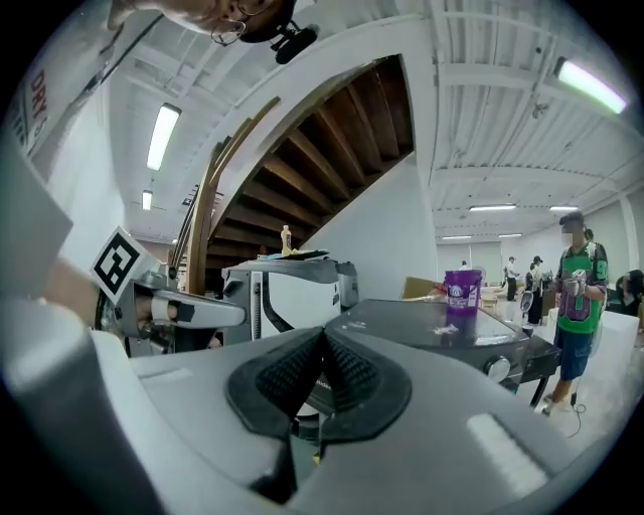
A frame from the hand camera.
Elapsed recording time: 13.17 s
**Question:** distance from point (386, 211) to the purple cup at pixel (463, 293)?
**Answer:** approximately 1435mm

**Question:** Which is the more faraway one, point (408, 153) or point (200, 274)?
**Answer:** point (408, 153)

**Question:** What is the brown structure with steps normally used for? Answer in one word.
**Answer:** Climbing

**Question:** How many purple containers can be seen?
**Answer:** Just one

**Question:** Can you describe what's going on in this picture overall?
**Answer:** This is a wide fisheye view of a bright, white indoor space, with dark gripper fingers in the foreground. A brown staircase rises behind some grey equipment, and a purple bucket-like container sits on a dark surface to the right. Several people are standing around in the background, and part of a person's face shows at the top.

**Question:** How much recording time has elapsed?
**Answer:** The elapsed recording time is 13.17 s.

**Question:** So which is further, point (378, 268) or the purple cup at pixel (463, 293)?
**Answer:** point (378, 268)

